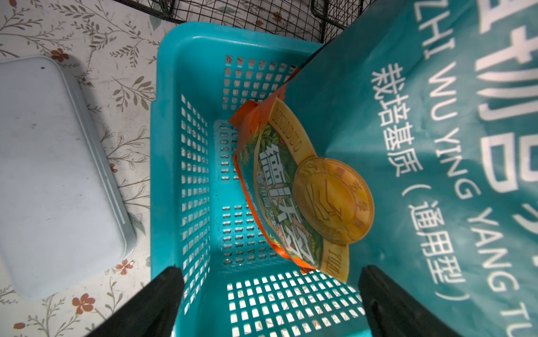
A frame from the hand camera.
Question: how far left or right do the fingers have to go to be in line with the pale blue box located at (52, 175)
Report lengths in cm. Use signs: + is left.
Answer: +20.0

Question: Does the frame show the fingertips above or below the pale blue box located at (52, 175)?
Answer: below

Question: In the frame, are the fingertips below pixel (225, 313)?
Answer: no

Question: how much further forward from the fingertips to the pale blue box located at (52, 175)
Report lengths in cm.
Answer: 9.0

